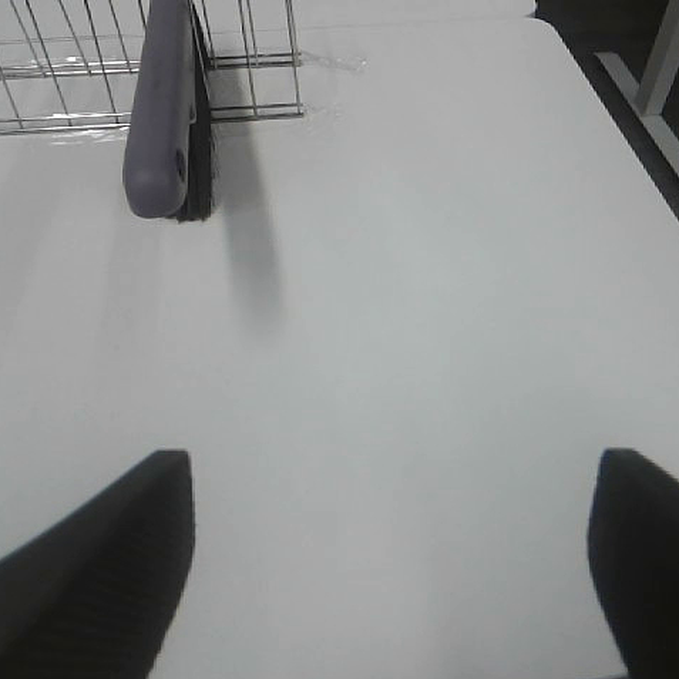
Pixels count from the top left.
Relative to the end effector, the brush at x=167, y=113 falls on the left.
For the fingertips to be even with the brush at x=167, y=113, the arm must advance 28 centimeters.
